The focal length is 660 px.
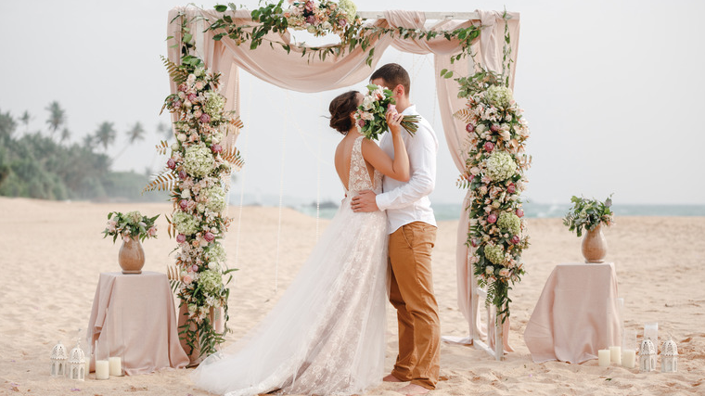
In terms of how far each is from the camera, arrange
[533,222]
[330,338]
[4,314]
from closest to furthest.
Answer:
1. [330,338]
2. [4,314]
3. [533,222]

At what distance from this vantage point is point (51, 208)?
31417 mm

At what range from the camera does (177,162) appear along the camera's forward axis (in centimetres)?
513

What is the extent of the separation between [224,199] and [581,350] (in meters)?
3.02

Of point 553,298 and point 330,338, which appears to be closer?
point 330,338

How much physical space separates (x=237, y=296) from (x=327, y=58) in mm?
4443

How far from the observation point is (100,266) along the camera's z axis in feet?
40.5

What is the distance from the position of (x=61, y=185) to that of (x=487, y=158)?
45.5 metres

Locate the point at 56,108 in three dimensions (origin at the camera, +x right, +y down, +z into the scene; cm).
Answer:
(-2223, -668, 4916)

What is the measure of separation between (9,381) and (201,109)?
2.35 meters

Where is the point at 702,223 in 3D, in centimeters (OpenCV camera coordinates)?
(1196, 89, 2241)

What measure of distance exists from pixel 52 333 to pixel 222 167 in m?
2.62

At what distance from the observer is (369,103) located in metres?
4.03

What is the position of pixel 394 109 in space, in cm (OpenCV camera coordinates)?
(26, -55, 406)

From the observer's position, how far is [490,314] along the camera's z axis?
5610mm

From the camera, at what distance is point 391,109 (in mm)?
4052

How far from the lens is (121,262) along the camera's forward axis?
4950 millimetres

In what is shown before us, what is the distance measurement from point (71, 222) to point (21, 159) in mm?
22441

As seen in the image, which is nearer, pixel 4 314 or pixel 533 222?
pixel 4 314

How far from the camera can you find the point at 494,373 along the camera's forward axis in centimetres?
482

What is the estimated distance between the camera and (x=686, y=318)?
22.7 feet

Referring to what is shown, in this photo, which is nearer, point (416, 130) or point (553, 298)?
point (416, 130)

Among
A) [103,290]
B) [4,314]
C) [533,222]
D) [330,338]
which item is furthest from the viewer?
[533,222]
